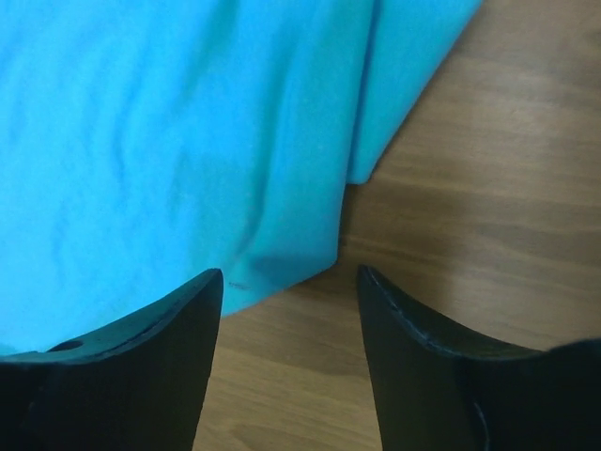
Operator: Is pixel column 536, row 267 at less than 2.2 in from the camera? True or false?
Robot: False
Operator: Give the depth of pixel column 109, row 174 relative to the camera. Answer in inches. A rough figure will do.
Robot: 7 in
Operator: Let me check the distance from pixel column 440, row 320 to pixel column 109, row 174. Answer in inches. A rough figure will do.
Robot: 6 in
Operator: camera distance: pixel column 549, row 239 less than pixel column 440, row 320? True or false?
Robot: False
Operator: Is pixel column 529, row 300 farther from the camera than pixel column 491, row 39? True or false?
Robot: True
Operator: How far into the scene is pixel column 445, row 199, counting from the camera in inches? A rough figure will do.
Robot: 5 in
